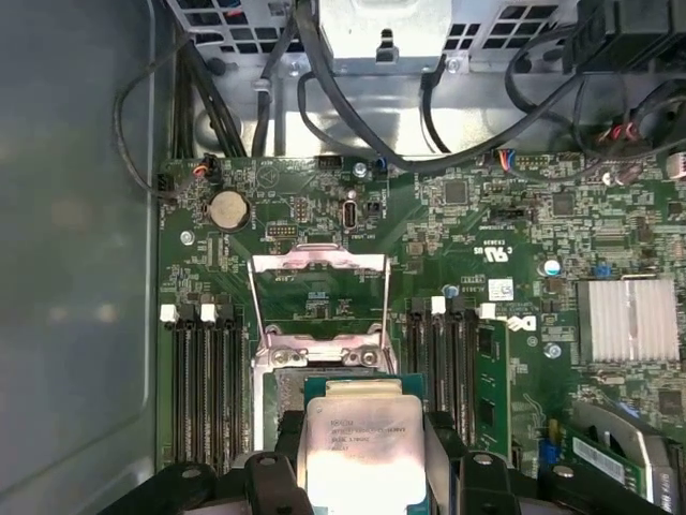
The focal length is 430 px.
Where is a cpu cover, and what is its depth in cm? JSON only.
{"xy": [318, 256], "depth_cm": 22.8}
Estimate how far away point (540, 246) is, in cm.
22.8
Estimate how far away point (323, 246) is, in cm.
22.8
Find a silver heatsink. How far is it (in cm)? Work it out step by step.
Location: (626, 320)
Endpoints: (626, 279), (629, 360)
Size in pixels = √((629 − 626)² + (360 − 279)²) = 81 px
Actual size ≈ 4.1 cm
Depth = focal length × actual size / size in pixels = 430 × 4.1 / 81 = 21.8 cm
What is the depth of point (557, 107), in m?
0.23
